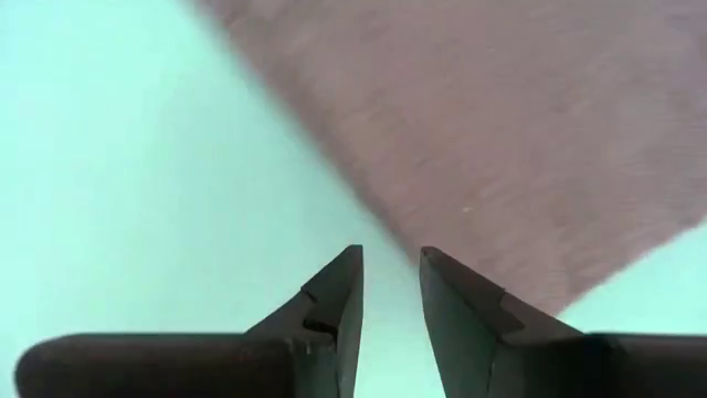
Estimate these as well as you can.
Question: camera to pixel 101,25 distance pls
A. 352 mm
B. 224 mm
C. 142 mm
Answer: C

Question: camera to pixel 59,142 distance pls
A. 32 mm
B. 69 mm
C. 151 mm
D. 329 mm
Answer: C

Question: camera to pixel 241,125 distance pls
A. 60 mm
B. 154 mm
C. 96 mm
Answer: B

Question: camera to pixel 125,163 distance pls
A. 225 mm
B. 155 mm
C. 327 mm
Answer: B

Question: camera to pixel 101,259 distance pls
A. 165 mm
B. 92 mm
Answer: A

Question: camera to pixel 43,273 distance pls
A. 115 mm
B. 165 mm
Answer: B

